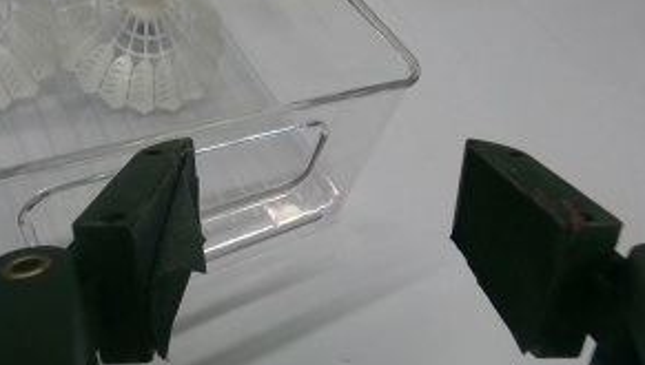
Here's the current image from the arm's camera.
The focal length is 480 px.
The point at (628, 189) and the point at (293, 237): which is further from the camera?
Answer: The point at (628, 189) sits farther back.
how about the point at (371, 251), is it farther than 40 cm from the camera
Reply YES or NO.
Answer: NO.
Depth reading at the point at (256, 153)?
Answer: Its depth is about 21.8 cm.
